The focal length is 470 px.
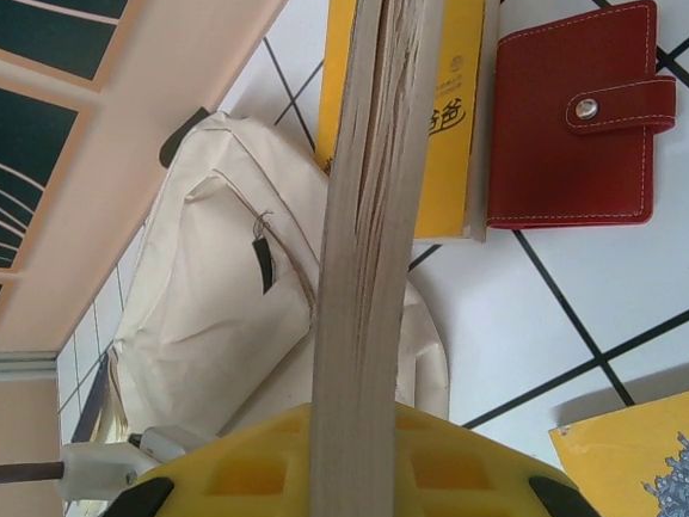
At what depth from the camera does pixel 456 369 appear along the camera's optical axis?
0.275 metres

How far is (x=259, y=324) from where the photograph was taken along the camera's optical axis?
13.65 inches

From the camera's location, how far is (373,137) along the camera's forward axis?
0.198ft

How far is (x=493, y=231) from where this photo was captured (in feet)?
0.879

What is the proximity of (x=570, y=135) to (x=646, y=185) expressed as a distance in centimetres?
4.2

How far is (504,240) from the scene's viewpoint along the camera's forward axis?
263 millimetres

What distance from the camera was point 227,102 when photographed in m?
0.499

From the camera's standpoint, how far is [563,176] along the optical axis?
0.750 ft

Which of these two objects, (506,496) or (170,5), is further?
(170,5)

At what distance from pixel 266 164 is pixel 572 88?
215 millimetres

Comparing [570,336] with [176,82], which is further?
[176,82]

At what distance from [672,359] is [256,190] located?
0.285 m

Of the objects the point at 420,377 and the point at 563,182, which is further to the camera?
the point at 420,377

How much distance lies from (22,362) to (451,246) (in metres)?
0.886

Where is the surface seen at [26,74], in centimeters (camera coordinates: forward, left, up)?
(44.9, 31.0, 17.9)

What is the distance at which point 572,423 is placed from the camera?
0.218m

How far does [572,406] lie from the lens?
9.01 inches

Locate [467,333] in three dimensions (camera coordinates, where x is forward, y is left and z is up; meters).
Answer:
(0.272, -0.071, -0.043)

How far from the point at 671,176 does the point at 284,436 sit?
0.217 m

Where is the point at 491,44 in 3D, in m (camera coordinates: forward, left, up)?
(0.272, -0.085, 0.124)

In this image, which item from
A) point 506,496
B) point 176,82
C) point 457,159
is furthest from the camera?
point 176,82

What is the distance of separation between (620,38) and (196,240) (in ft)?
1.039

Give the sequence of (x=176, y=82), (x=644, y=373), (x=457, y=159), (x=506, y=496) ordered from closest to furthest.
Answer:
(x=506, y=496), (x=644, y=373), (x=457, y=159), (x=176, y=82)
